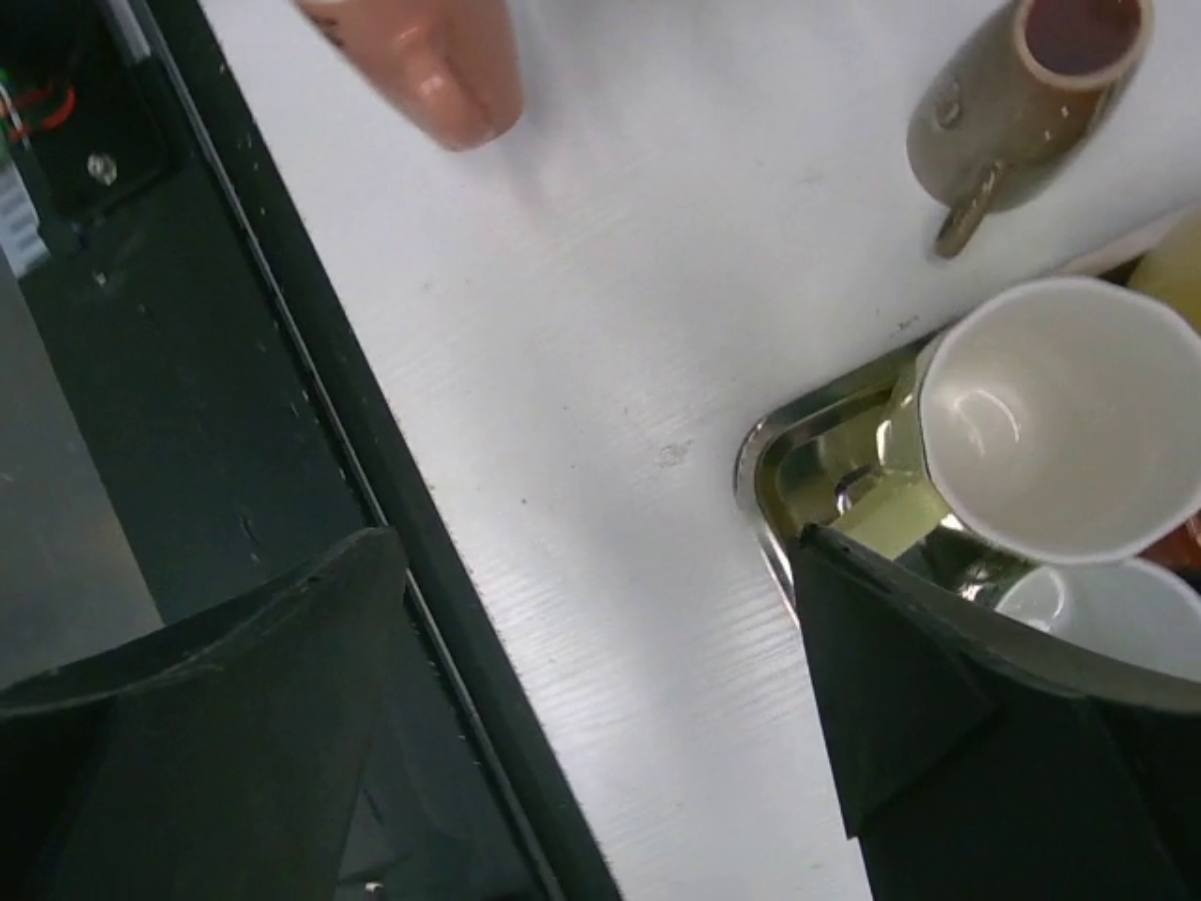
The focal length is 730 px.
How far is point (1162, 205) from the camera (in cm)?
30.6
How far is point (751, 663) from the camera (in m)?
0.333
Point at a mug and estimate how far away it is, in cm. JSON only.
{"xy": [1033, 83], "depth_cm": 23.8}
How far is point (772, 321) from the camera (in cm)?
33.2
